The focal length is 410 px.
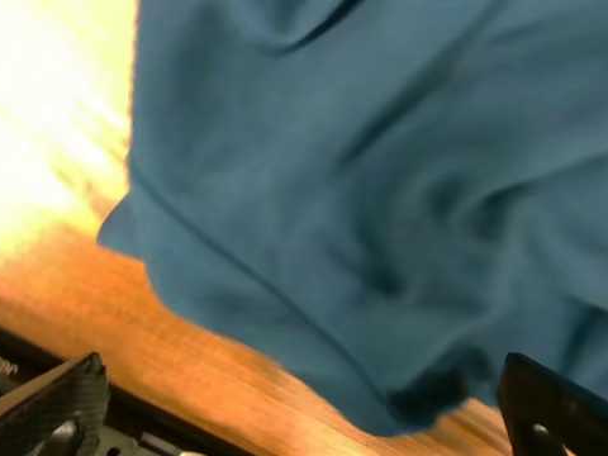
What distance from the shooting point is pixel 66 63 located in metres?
0.165

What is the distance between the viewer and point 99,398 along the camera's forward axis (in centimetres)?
9.4

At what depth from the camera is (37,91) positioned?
0.556 ft

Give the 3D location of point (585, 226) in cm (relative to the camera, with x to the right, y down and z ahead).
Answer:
(14.0, -0.1, 20.2)

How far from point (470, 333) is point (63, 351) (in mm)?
226

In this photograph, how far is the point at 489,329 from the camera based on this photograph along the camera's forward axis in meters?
0.219

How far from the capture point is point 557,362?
0.734 ft

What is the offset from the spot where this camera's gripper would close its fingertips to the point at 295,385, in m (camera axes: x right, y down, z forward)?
(-0.004, 0.061, 0.152)

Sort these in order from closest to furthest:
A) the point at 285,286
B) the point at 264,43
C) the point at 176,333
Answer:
the point at 264,43
the point at 285,286
the point at 176,333

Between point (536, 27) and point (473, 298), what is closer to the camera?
point (536, 27)

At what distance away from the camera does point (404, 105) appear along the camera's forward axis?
0.171 metres

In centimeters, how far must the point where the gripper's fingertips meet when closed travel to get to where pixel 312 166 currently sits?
10.6

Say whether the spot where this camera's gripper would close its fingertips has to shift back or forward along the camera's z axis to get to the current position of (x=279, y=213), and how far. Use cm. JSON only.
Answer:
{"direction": "forward", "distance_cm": 9.6}

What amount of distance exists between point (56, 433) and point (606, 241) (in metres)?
0.240

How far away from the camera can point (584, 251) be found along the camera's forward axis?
0.676 ft

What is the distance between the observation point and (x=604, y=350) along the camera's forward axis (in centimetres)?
22.4

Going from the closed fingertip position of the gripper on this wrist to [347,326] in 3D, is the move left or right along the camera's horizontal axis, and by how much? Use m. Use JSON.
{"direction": "right", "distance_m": 0.023}

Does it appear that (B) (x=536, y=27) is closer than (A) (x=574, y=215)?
Yes

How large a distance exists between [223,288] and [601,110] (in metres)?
0.189

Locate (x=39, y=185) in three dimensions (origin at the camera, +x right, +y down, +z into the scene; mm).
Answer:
(-121, -19, 188)

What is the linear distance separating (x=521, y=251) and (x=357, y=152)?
9.7 centimetres

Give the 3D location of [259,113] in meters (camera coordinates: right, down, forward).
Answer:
(-0.019, -0.048, 0.173)

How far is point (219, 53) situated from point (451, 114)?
100mm

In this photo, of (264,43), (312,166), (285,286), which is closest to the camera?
(264,43)

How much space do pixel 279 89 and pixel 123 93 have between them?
6.5 centimetres

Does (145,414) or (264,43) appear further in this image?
(145,414)

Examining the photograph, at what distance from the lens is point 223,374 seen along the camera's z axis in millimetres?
242
